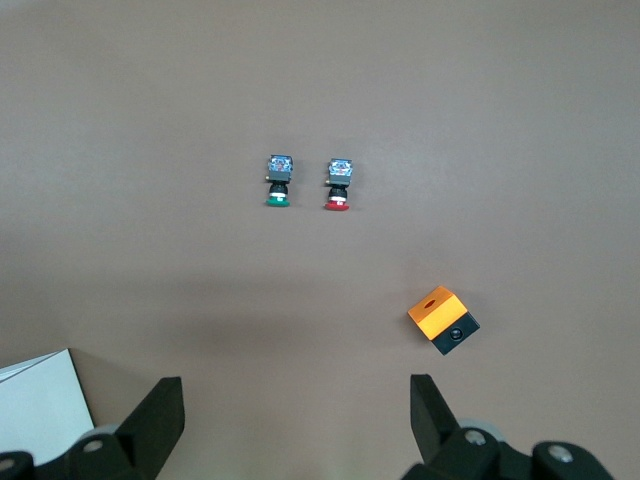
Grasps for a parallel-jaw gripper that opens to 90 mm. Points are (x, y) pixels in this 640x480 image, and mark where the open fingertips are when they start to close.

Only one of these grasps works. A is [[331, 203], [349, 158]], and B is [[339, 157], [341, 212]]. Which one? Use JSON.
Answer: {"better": "B", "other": "finger_hits_object"}

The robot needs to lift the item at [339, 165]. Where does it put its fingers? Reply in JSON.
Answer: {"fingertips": [[323, 184], [356, 185]]}

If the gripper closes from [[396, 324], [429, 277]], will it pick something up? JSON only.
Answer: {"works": false, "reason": "misses"}

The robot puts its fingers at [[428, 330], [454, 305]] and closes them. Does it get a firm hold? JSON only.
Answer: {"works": false, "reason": "too_narrow"}

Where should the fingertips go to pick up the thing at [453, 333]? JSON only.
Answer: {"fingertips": [[421, 338], [466, 302]]}

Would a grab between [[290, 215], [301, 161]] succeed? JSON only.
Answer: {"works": false, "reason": "slips"}

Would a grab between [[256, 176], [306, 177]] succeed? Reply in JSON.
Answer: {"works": true}

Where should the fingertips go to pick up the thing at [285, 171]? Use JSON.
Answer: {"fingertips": [[263, 179], [297, 182]]}

